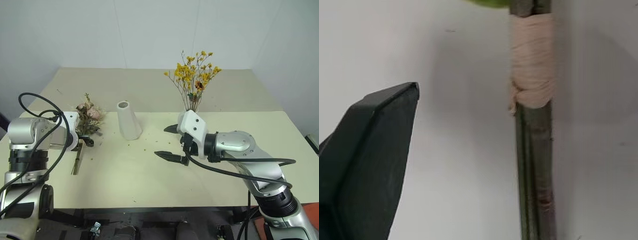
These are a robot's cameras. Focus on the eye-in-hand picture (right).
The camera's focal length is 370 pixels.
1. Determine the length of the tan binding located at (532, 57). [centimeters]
It comes to about 2.7cm.
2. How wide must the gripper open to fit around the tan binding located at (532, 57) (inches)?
Something like 0.5in.
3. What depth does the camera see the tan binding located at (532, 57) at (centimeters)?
10.6cm from the camera.
